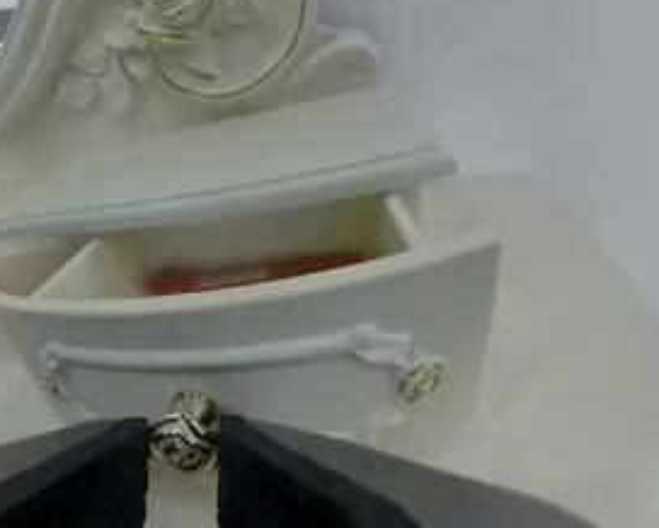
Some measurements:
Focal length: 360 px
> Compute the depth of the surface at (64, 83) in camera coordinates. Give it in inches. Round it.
9
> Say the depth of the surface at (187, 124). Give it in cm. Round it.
25
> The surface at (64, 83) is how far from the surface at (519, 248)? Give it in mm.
360
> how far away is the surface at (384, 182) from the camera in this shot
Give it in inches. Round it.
5
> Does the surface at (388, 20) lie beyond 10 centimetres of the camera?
Yes.
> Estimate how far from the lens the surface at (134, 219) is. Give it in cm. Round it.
14
